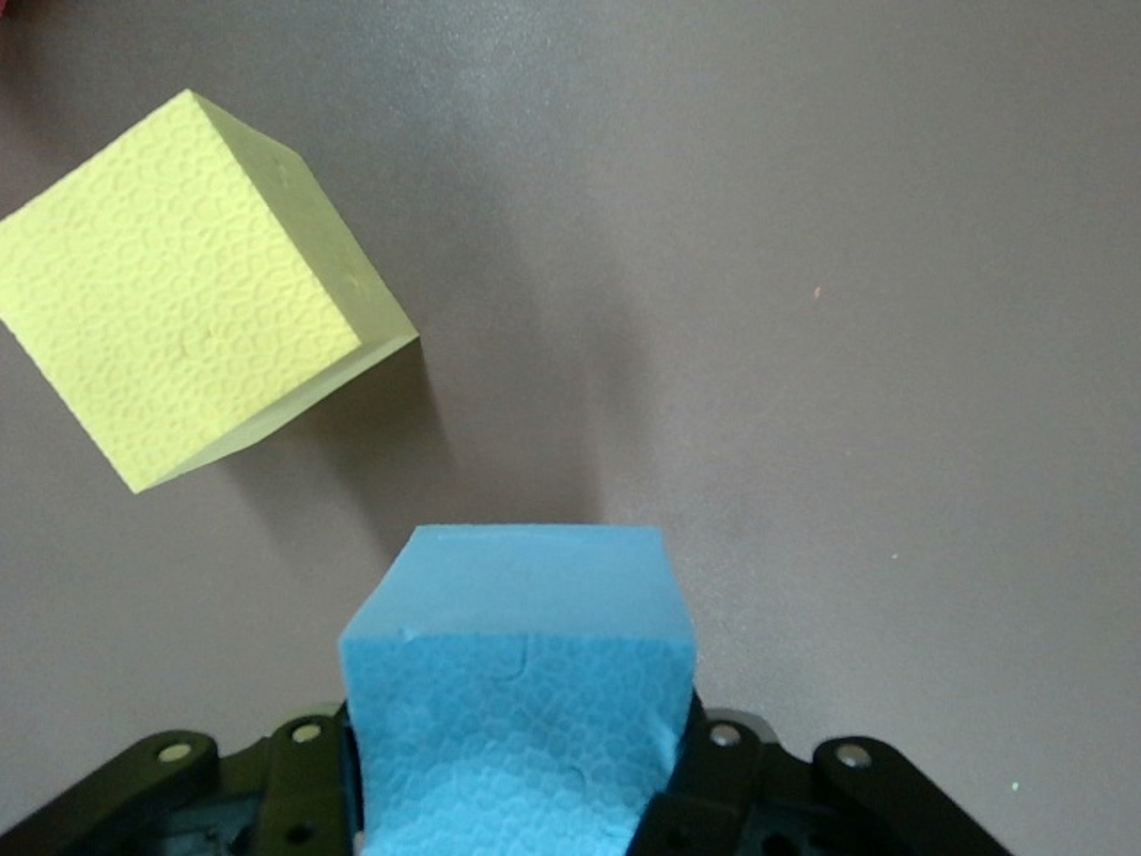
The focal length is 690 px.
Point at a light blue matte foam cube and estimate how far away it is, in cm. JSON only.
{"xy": [517, 658], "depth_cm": 11.1}
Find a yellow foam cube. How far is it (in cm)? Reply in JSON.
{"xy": [191, 295], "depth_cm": 14.2}
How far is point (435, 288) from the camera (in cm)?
20.4
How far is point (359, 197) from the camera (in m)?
0.199
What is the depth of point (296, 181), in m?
0.175
